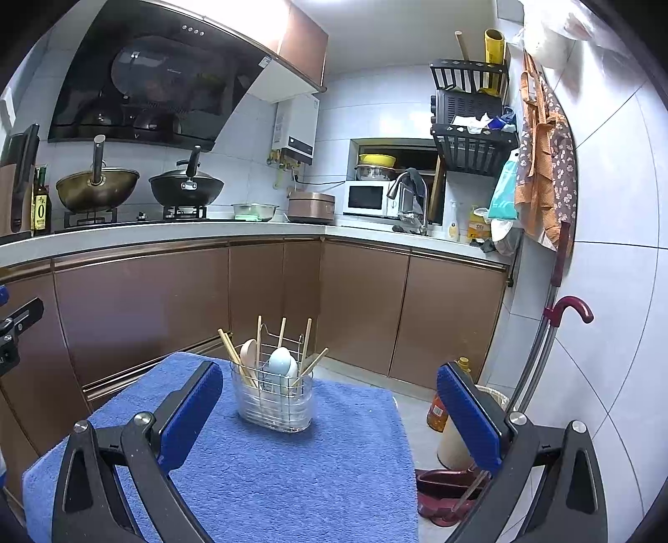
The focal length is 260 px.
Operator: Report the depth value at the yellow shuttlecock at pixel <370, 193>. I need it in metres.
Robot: I don't see the yellow shuttlecock anywhere in the frame.
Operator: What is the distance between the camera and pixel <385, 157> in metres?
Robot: It's about 1.586m away.
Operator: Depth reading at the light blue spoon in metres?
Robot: 0.381m.
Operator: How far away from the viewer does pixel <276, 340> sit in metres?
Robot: I'd estimate 1.116m.
